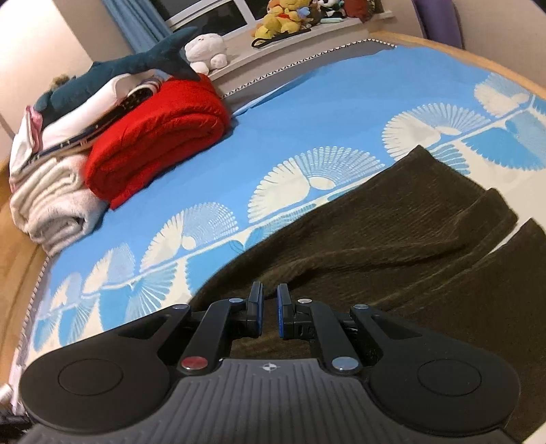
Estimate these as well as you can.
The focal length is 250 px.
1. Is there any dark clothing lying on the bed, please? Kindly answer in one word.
Yes
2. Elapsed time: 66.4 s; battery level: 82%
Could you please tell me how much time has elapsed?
The elapsed time is 66.4 s.
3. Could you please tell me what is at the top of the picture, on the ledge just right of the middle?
It is a group of plush toys, including a yellow one.
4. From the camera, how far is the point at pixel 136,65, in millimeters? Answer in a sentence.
The distance from the camera to the point at pixel 136,65 is 706 millimetres.
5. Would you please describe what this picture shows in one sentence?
A black two-fingered gripper is over a bed with a blue and white patterned cover, where dark clothing is spread out, with rolled blankets and plush toys along the far edges.
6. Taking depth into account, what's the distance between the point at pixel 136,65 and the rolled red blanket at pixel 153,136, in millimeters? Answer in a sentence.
The 3D distance between the point at pixel 136,65 and the rolled red blanket at pixel 153,136 comes to 348 millimetres.
